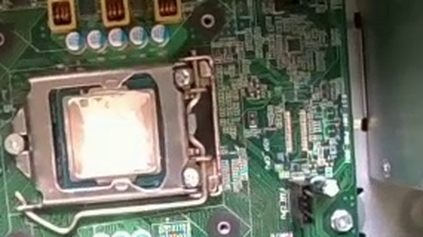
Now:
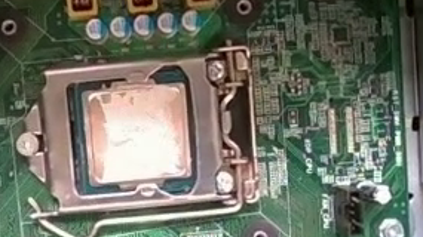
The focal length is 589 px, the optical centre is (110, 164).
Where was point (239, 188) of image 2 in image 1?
[204, 183]
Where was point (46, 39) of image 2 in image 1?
[31, 50]
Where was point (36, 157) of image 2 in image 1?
[22, 155]
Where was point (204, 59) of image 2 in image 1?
[171, 68]
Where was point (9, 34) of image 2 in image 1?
out of view
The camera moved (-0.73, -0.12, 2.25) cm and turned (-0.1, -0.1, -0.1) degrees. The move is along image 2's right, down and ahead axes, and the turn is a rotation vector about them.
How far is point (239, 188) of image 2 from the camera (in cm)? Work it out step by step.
Same point in image 1: (204, 183)
Lens distortion: small
Without the rotation = (204, 183) rotated by (0.1, 0.1, 0.1) degrees = (205, 182)
Disparity in x = 205 − 239 = -34 px
Pixels from centre = 205 − 110 = 95 px
Depth = (focal length × move right − pixels from centre × move ahead) ÷ disparity = (589 × (-0.73) − 95 × 2.25) ÷ (-34) = (-429.97 − 213.75) ÷ (-34) = -643.72 ÷ (-34) = 18.9 cm
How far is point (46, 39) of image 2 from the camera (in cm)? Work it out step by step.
Same point in image 1: (31, 50)
Lens distortion: small
Without the rotation = (31, 50) rotated by (0.1, 0.1, 0.1) degrees = (32, 49)
Disparity in x = 32 − 46 = -14 px
Pixels from centre = 32 − 110 = -78 px
Depth = (focal length × move right − pixels from centre × move ahead) ÷ disparity = (589 × (-0.73) − (-78) × 2.25) ÷ (-14) = (-429.97 − (-175.5)) ÷ (-14) = -254.47 ÷ (-14) = 18.2 cm
